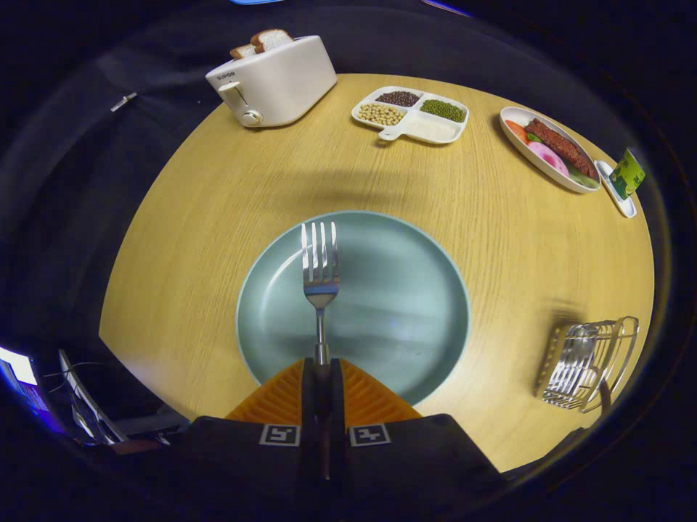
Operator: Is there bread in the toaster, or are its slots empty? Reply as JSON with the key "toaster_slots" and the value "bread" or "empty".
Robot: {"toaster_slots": "bread"}
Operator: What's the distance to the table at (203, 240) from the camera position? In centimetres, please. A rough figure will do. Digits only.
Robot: 27
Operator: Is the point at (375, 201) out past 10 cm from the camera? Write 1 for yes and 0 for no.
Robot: 1
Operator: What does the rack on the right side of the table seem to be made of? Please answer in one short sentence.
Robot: It seems to be made of shiny metal wire.
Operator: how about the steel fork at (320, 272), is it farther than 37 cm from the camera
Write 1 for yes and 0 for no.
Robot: 0
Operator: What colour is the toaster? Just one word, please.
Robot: White
